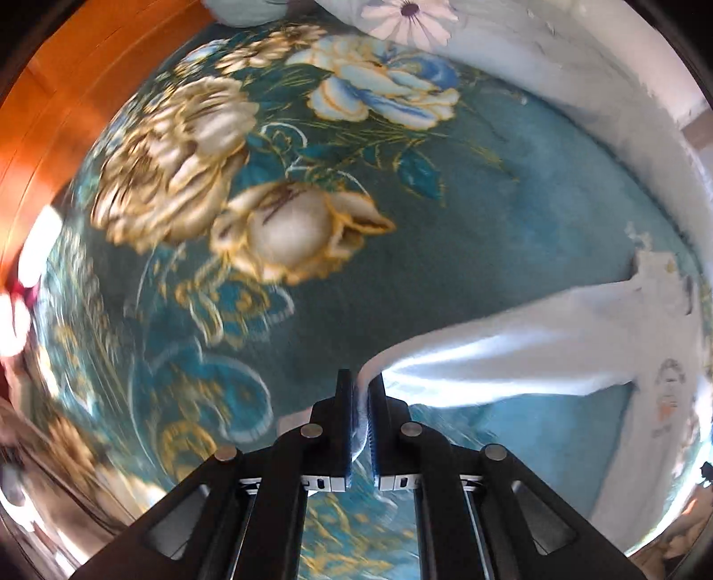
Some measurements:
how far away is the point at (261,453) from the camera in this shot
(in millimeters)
71 millimeters

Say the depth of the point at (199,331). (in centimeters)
17.0 centimeters

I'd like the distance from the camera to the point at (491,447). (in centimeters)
6.5 centimeters

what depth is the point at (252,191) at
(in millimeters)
185 millimeters

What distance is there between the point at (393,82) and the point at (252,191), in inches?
7.2 inches

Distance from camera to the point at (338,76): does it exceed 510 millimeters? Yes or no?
no

